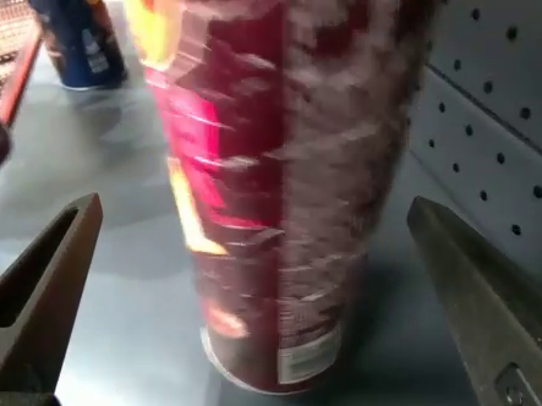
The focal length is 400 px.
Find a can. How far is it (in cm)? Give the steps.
Pixel: (77, 31)
Opposite edges: (46, 52), (112, 29)
Span in the image = √((112 - 46)² + (52 - 29)²) = 70 px
Actual span ≈ 6.3 cm
Depth = focal length × actual span / span in the image = 400 × 6.3 / 70 = 36.0 cm
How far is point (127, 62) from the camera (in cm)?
41.8
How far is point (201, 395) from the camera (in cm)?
18.0
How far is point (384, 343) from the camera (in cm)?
18.7
